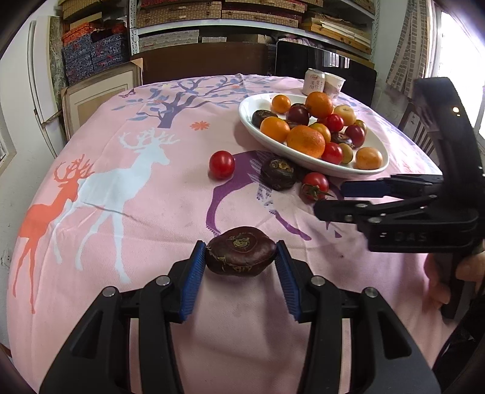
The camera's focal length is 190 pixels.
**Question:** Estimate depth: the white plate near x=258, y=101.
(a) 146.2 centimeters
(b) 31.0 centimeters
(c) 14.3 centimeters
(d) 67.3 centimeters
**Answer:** b

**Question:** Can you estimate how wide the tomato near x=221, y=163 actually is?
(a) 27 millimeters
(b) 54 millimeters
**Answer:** a

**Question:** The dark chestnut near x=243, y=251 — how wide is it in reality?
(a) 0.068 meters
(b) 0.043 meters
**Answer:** b

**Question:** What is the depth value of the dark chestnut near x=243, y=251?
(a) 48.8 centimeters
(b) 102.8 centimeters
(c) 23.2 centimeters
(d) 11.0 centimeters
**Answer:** d

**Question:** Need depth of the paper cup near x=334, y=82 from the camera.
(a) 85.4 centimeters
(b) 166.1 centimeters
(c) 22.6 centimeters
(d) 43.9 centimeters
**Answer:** d

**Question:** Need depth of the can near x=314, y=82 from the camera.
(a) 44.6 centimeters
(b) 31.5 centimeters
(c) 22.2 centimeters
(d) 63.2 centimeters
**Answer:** a

